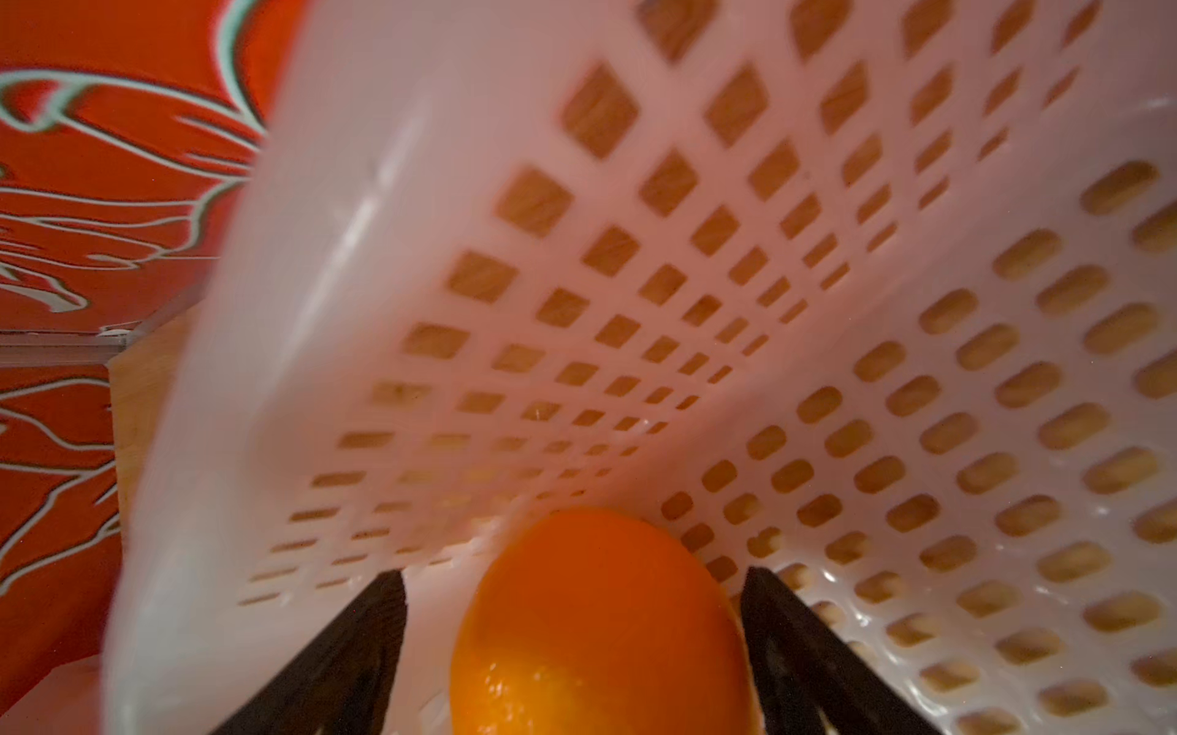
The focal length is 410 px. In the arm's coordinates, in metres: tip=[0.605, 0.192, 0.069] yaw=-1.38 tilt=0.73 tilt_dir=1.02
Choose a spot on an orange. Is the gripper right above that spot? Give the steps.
Orange: at (599, 636)
Going straight down, the gripper lands at: (578, 593)
Gap right in the image ≈ 0.010 m
Gap up in the image ≈ -0.002 m
Image right, in the arm's axes = (cos(yaw), sin(yaw)) = (cos(-1.38), sin(-1.38)) = (0.190, -0.982)
Image up, in the arm's axes = (-sin(yaw), cos(yaw)) = (0.982, 0.190)
Move = gap right × image right + gap up × image up = 0.010 × (0.190, -0.982) + (-0.002) × (0.982, 0.190) = (0.000, -0.010) m
New position = tip + move = (0.605, 0.192) + (0.000, -0.010) = (0.605, 0.182) m
Distance to move = √(0.000² + (-0.010)²) = 0.010 m
Lined up (within 0.02 m)? 0.010 < 0.02, so yes
